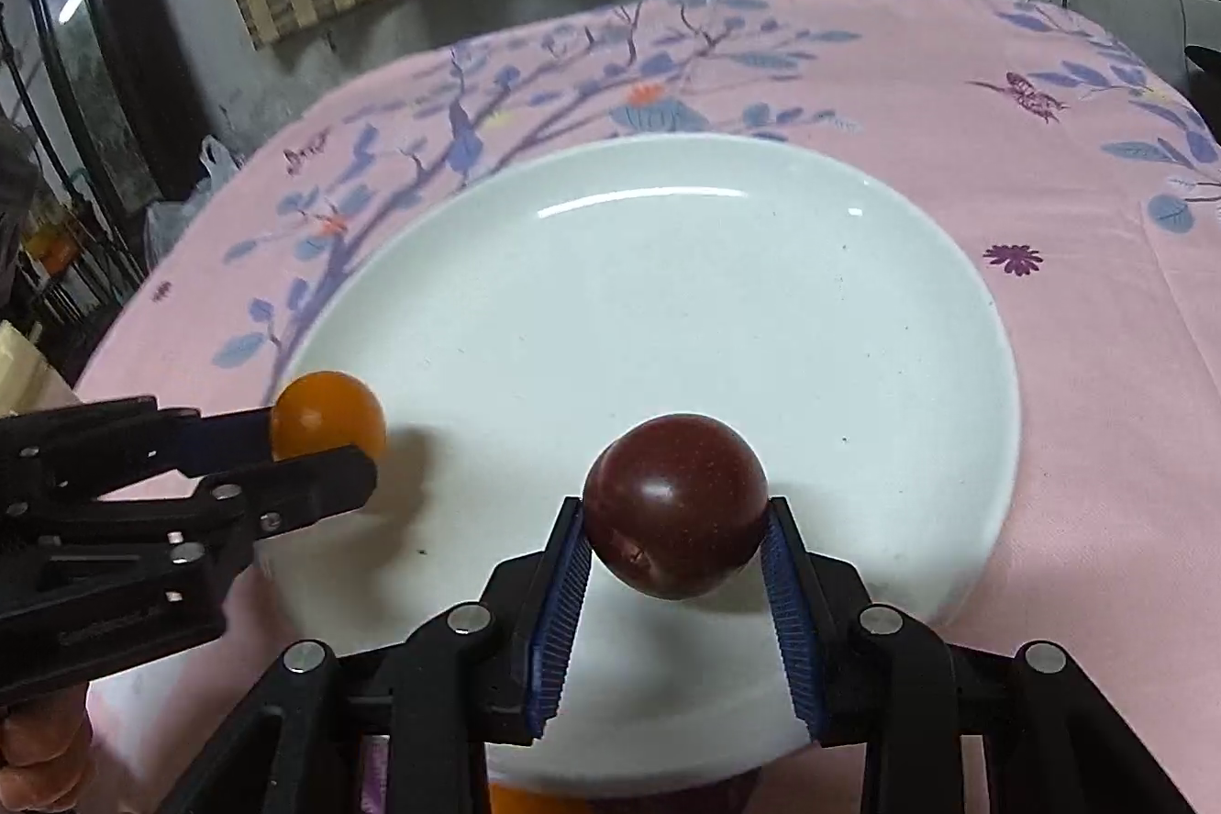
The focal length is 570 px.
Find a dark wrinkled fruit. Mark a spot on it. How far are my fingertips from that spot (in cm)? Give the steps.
Where the fingertips would meet: at (681, 527), depth ≈ 12.9 cm
Dark wrinkled fruit: at (675, 497), depth ≈ 9.9 cm
Ahead = object depth - fingertip depth = 9.9 - 12.9 = -3.0 cm
Right of the fingertips ≈ -0.1 cm
Down from the fingertips ≈ -1.4 cm
Straight-line distance = √(ahead² + right² + down²) = √((-3.0)² + (-0.1)² + (-1.4)²) = 3.3 cm
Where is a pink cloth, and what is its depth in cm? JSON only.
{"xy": [1119, 559], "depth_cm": 12.3}
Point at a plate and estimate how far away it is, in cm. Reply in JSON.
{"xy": [593, 290], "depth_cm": 22.8}
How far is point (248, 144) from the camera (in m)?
0.960
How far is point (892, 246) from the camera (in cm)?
19.4
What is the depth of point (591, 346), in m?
0.211
